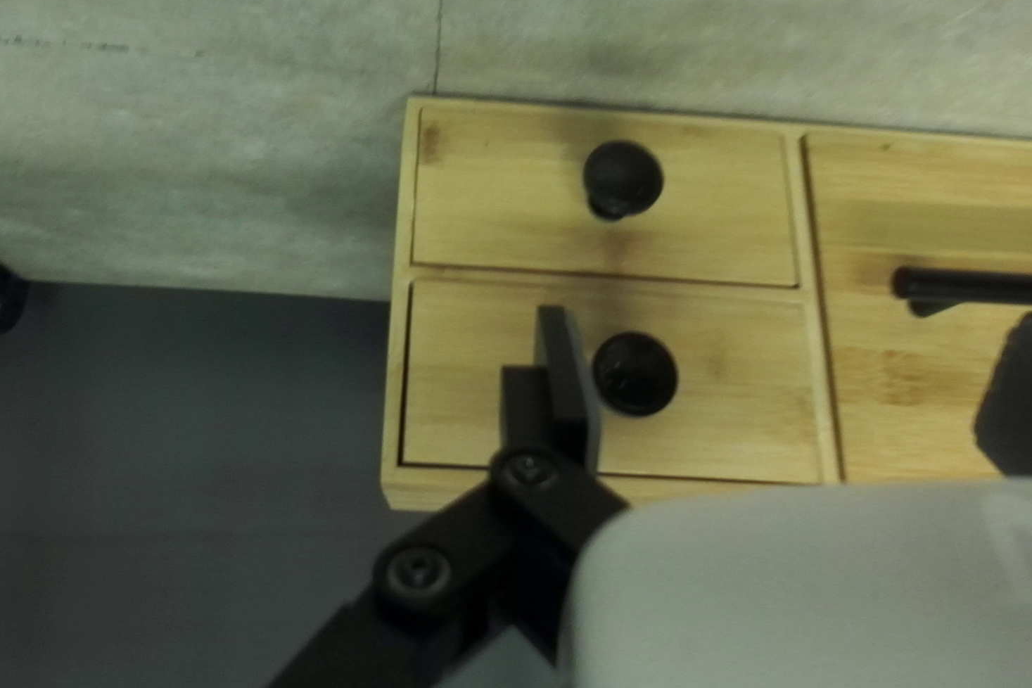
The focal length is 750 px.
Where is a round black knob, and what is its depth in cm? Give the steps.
Location: (623, 174)
Edge pixels: (585, 189), (659, 166)
Size in the image = √((659 − 585)² + (189 − 166)²) = 77 px
Physical size ≈ 2.9 cm
Distance = focal length × physical size ÷ size in the image = 750 × 2.9 ÷ 77 = 28.2 cm
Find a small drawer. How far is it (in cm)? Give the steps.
Location: (506, 217)
Edge pixels: (415, 181), (788, 204)
Size in the image = √((788 − 415)² + (204 − 181)²) = 374 px
Physical size ≈ 15.2 cm
Distance = focal length × physical size ÷ size in the image = 750 × 15.2 ÷ 374 = 30.5 cm
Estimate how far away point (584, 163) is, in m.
0.284
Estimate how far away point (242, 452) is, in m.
0.584
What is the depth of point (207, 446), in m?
0.584
